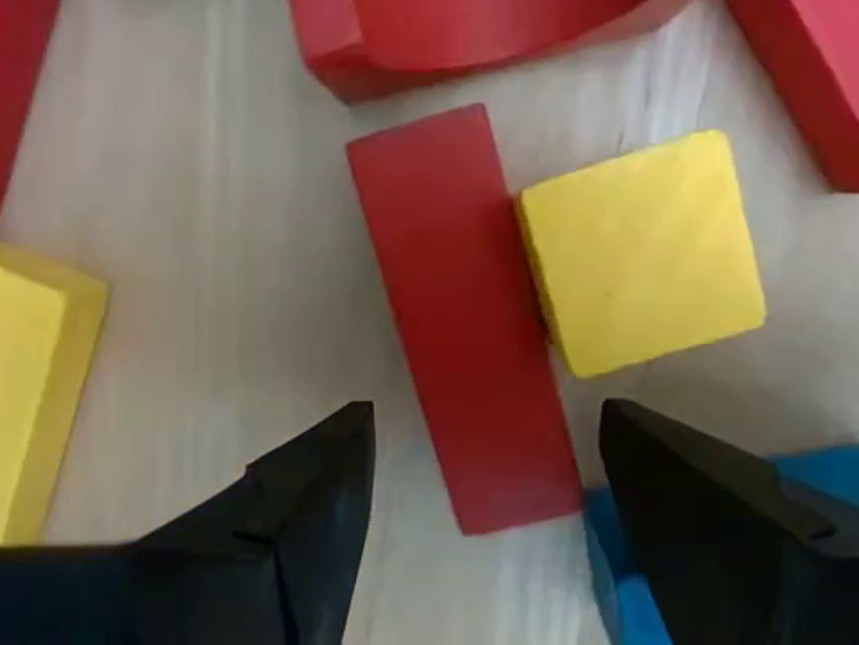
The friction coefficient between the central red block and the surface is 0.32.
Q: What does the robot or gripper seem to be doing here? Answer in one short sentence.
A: It seems to be lining up its open jaws to pick up a block.
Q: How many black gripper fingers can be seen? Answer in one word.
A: Two
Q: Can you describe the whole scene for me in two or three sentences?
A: Several brightly coloured blocks in red, yellow and blue lie on a pale, wood-like surface. Two dark gripper fingers reach in from the bottom of the view, on either side of the lower end of a long red block. A yellow block sits right beside that red one, and other pieces are cut off by the edges of the picture.
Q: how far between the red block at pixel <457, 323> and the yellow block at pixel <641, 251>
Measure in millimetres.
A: roughly 36 mm
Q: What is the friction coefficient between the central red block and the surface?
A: It is 0.32.
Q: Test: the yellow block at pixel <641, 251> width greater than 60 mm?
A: no
